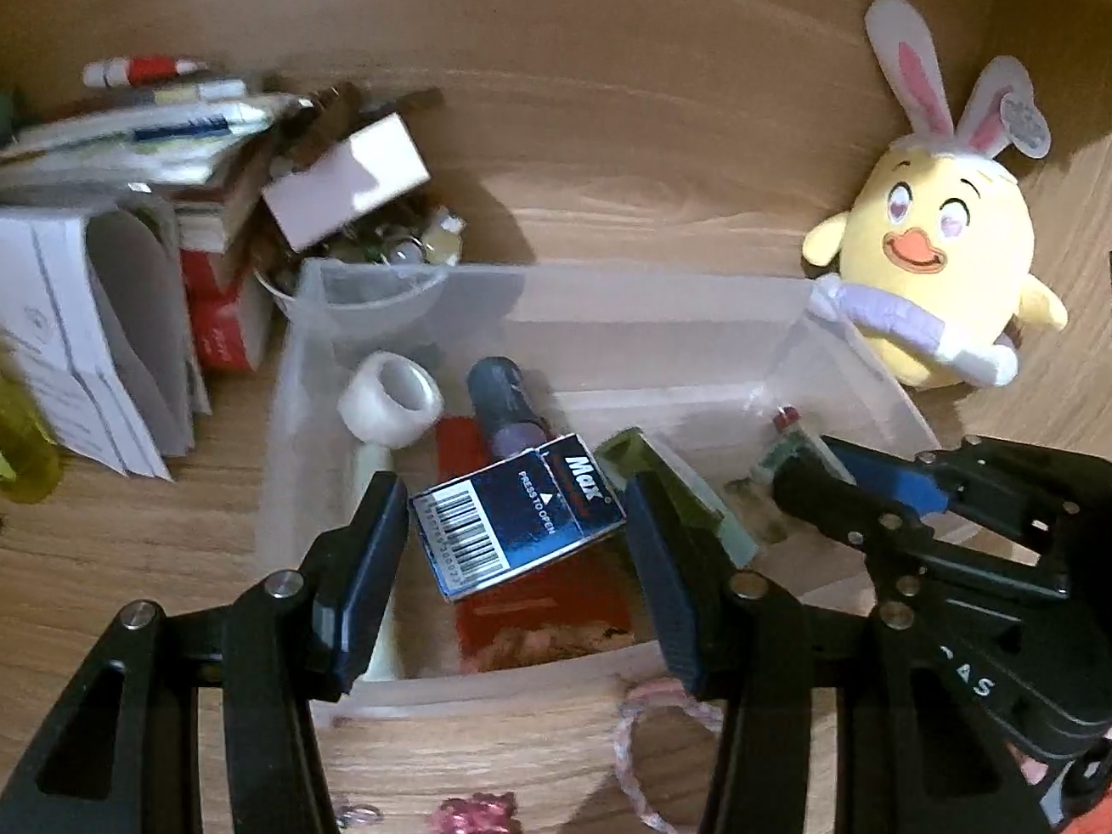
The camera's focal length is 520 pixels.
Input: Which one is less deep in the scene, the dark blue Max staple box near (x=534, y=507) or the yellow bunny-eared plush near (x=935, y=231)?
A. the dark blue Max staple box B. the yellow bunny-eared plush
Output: A
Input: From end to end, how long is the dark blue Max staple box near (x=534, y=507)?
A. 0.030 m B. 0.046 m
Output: B
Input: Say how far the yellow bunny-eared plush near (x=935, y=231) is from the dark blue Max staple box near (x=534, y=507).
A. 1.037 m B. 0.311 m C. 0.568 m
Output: B
